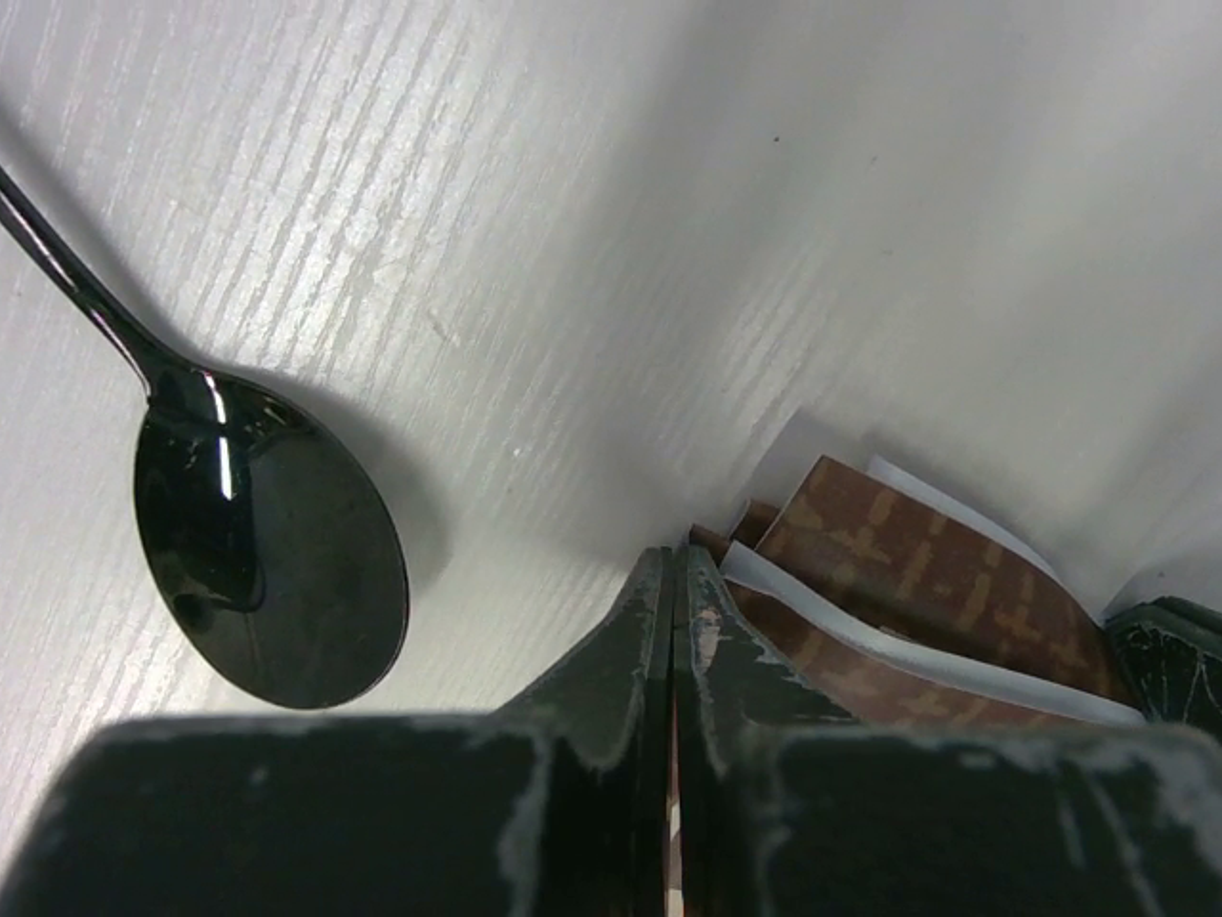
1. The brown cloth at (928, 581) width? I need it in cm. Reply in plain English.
The width across the brown cloth at (928, 581) works out to 2.1 centimeters.
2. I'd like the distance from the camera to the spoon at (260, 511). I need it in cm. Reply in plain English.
From where the picture was taken, the spoon at (260, 511) is about 12.5 centimeters away.
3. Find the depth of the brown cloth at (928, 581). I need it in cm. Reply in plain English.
The picture puts the brown cloth at (928, 581) at a depth of 14.3 centimeters.
